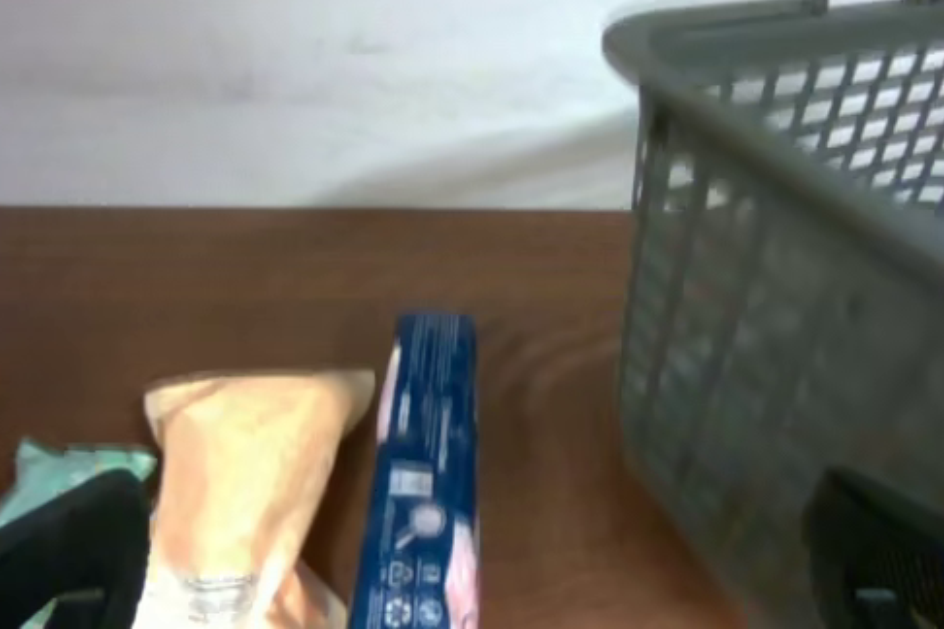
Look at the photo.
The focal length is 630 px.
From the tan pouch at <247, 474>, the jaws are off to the right as seen in the photo.
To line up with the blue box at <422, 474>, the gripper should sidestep left.
